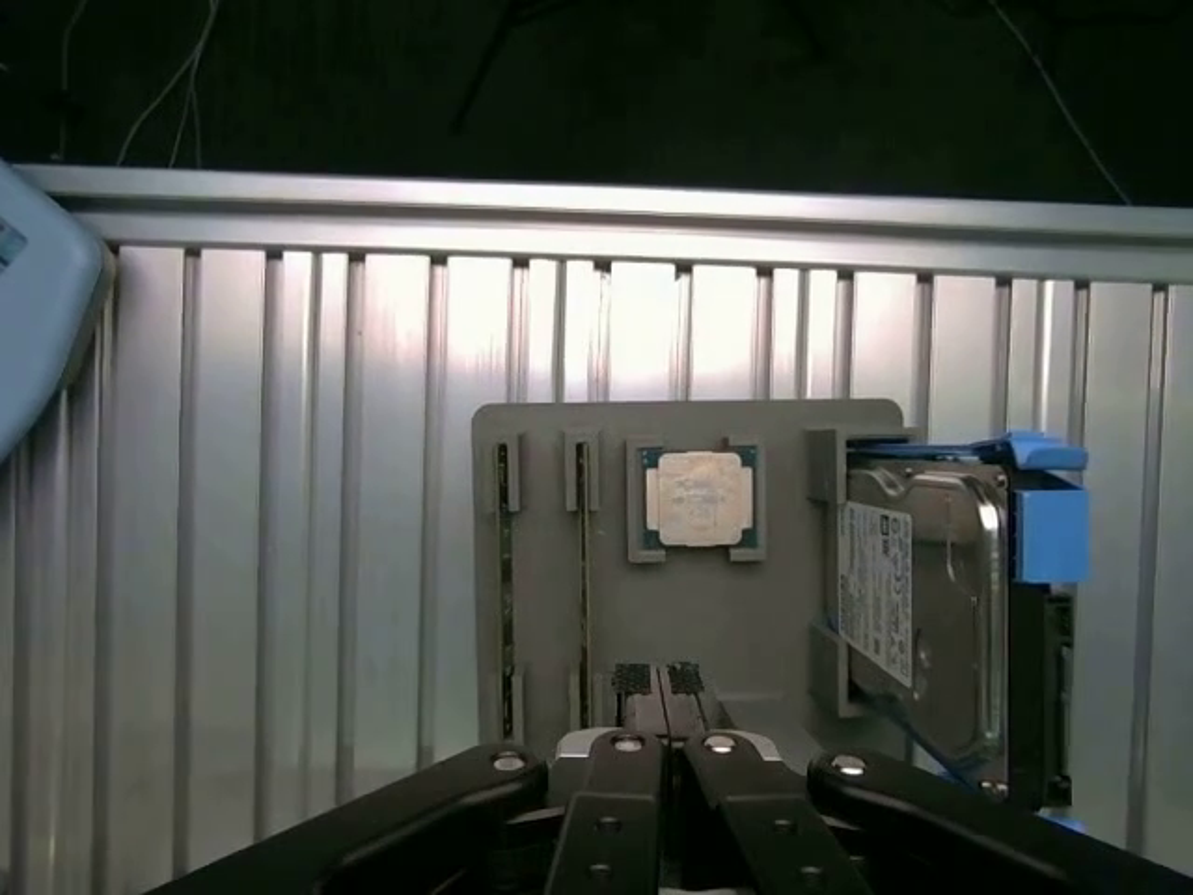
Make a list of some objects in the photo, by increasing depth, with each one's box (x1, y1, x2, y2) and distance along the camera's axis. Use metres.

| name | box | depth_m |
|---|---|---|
| light blue plastic object | [850, 431, 1090, 584] | 0.201 |
| silver hard drive | [839, 461, 1008, 778] | 0.247 |
| gray plastic tray | [473, 399, 902, 755] | 0.351 |

